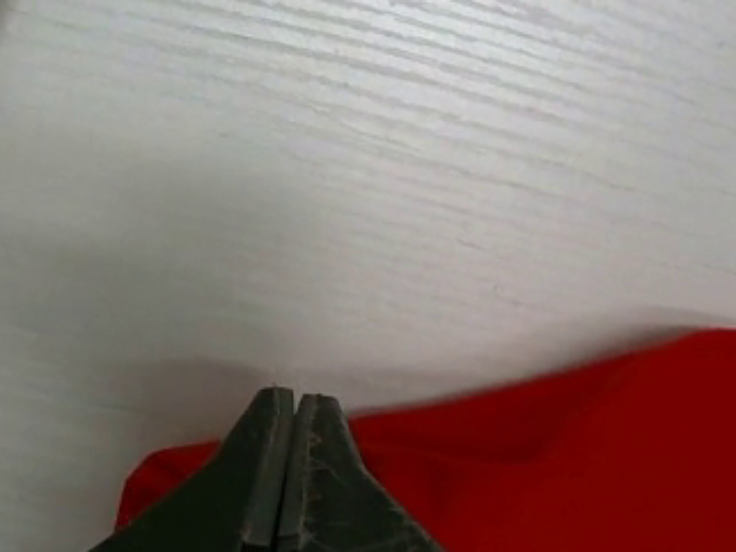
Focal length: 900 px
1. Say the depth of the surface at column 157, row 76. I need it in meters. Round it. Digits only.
0.16
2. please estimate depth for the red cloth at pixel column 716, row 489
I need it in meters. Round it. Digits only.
0.19
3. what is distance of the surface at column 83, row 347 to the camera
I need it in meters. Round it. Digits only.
0.17
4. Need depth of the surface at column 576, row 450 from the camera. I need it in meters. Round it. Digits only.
0.19
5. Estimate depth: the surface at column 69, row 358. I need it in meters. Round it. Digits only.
0.17
